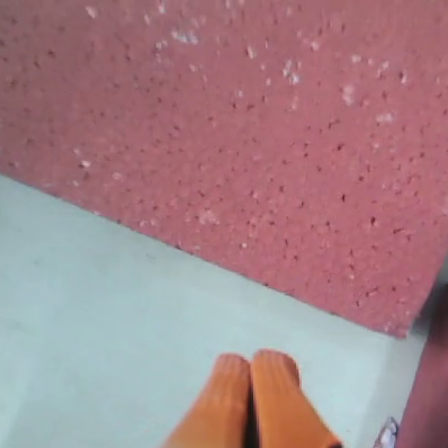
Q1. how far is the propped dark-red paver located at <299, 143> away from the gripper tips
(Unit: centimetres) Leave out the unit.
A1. 8.3

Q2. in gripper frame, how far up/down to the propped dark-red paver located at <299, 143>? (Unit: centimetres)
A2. up 4.2

